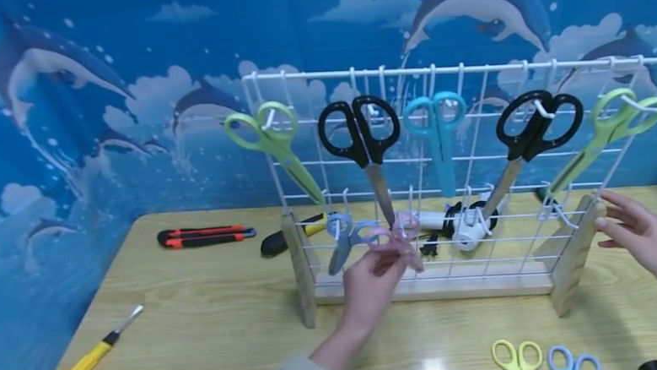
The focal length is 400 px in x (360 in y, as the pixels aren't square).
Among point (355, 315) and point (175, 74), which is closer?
point (355, 315)

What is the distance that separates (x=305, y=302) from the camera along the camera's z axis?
52.8 centimetres

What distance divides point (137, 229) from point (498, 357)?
62.6 cm

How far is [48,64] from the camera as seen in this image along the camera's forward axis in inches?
23.76

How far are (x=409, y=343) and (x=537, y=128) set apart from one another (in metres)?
0.345

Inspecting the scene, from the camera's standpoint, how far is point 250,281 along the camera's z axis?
63.7 centimetres

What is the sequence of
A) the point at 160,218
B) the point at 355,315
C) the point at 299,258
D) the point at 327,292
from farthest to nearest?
the point at 160,218, the point at 327,292, the point at 299,258, the point at 355,315

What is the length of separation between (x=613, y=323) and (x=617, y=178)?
0.330 metres

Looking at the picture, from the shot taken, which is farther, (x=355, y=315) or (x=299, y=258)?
(x=299, y=258)

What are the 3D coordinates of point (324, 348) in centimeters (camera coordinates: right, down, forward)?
(-0.5, 18.4, 39.6)

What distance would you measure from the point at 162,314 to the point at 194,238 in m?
0.149

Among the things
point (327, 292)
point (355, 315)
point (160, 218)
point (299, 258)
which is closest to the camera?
point (355, 315)

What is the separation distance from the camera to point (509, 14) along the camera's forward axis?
51.6 cm

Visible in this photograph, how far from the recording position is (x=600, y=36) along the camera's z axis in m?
0.530

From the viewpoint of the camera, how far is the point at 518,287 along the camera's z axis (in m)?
0.536

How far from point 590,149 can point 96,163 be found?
701 millimetres

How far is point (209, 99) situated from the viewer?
0.627 meters

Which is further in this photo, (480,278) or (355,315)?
(480,278)

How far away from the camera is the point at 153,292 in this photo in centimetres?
63.7

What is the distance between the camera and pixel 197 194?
0.751 metres

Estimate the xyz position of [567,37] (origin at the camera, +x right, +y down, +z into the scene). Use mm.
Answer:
(327, -224, 534)

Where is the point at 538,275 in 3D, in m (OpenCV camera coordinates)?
(0.301, 0.143, 0.532)

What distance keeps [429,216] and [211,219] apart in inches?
15.14
